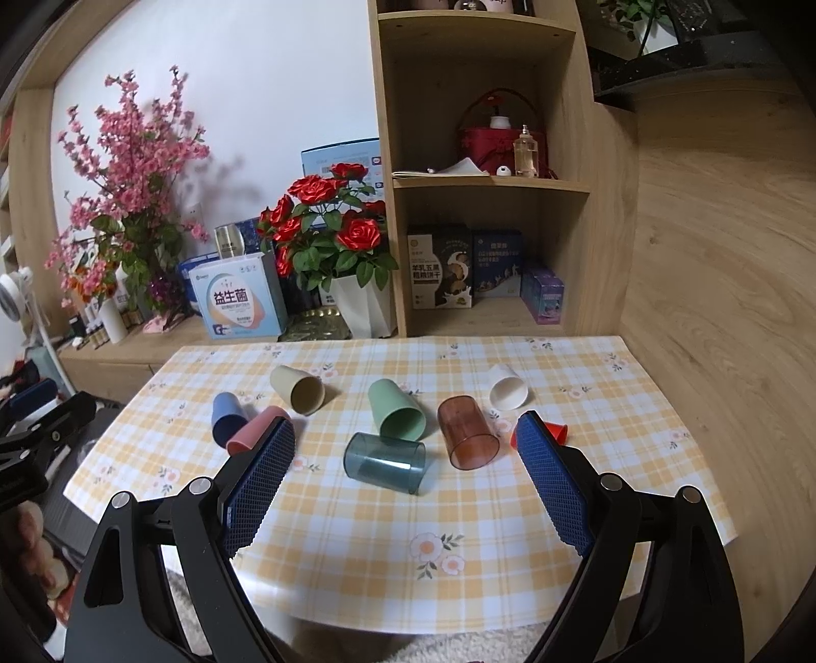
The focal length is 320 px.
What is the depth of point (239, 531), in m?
0.067
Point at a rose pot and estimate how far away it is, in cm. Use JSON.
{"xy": [366, 309], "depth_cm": 71.3}
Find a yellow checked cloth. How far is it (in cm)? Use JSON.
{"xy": [468, 553], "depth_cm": 29.4}
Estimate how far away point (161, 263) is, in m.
1.000
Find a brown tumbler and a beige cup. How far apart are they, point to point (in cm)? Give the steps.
Brown tumbler: at (472, 445), depth ~ 39.8 cm
Beige cup: at (301, 390), depth ~ 52.8 cm
Difference across the image ~ 27.4 cm
Depth difference = 52.8 - 39.8 = 13.0 cm
Total distance = sqrt(difference across the image**2 + depth difference**2) = sqrt(27.4**2 + 13.0**2) = 30.3 cm
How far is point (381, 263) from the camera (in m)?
0.607
